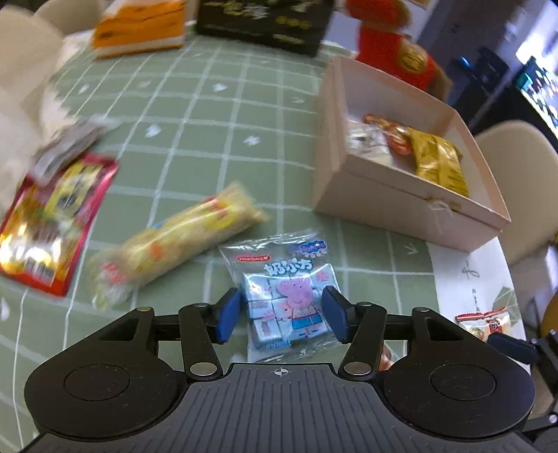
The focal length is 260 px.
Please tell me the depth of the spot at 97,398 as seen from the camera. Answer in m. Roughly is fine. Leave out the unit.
0.04
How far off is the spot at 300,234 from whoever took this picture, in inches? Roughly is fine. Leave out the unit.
8
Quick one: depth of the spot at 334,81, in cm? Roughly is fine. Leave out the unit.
22
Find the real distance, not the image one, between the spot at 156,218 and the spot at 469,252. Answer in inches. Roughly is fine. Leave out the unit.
12
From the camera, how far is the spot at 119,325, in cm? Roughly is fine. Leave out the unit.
7
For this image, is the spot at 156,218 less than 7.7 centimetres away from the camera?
no
